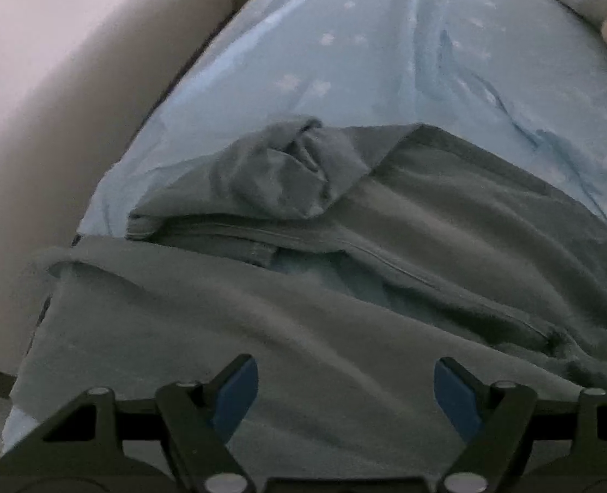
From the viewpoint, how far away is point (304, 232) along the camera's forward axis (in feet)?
1.33

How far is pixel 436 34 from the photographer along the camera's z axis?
60.7 cm

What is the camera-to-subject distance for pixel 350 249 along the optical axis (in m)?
0.40

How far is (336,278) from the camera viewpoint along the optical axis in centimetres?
39.8

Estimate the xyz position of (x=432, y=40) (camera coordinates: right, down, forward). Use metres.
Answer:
(0.211, -0.356, 0.597)

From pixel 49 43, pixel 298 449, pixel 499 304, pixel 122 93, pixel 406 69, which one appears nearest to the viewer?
pixel 298 449

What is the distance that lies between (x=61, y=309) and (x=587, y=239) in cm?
62.7

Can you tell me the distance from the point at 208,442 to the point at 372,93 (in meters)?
0.53

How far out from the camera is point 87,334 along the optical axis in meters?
0.37

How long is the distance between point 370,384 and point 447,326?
9.4 centimetres

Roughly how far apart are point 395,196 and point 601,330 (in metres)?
0.28

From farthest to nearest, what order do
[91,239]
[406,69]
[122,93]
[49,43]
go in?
[122,93] → [49,43] → [406,69] → [91,239]

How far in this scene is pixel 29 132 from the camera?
70.7 cm

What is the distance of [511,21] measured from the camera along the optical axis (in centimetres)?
66.6

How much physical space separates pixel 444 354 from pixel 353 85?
38.9cm

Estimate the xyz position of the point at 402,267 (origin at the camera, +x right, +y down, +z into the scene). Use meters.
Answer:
(0.099, 0.021, 0.394)

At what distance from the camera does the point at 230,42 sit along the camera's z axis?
58.4 cm

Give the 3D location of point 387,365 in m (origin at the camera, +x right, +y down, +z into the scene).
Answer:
(0.072, 0.104, 0.334)

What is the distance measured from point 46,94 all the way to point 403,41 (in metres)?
0.75

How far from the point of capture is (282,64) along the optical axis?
1.826 ft

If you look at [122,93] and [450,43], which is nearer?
[450,43]
